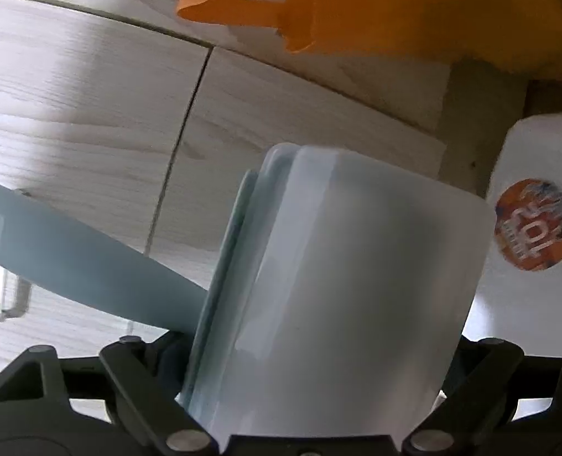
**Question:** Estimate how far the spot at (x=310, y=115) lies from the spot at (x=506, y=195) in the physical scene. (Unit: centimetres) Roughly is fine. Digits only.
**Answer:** 21

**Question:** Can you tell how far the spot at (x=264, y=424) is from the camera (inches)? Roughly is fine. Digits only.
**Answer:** 4

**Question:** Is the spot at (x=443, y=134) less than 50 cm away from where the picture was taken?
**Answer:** yes

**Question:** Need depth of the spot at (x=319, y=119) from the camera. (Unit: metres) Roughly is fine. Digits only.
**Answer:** 0.32

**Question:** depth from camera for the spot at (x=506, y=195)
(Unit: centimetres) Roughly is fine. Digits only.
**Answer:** 36

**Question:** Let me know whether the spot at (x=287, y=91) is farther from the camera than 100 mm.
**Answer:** yes

